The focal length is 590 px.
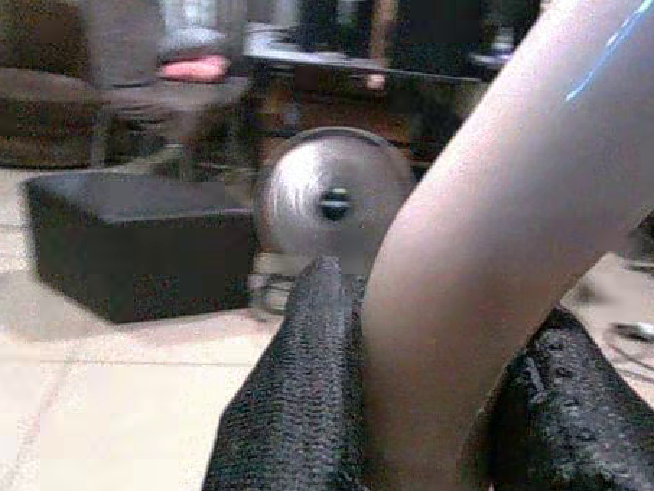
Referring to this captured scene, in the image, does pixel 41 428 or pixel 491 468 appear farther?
pixel 41 428

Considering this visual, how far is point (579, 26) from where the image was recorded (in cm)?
6.0

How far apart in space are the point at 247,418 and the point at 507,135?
4.0 centimetres

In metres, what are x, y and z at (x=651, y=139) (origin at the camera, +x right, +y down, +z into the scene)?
(0.033, -0.011, 0.058)

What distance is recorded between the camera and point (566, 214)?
0.060 metres

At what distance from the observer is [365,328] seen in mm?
73

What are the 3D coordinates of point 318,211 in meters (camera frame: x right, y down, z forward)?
(-0.021, -0.086, 1.516)

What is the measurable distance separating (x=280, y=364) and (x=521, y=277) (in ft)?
0.091

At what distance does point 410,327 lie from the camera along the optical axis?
0.067 meters

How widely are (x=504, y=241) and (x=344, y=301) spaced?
0.078 feet

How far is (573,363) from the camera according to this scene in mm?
66

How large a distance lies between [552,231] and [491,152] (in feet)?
0.035

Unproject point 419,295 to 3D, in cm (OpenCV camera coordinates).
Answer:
(1.1, 0.6, 6.6)

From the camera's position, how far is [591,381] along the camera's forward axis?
6.3 cm

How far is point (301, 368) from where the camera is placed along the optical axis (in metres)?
0.063

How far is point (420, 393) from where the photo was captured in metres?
0.069

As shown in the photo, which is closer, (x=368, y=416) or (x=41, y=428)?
(x=368, y=416)

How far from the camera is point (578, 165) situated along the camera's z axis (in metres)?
0.059
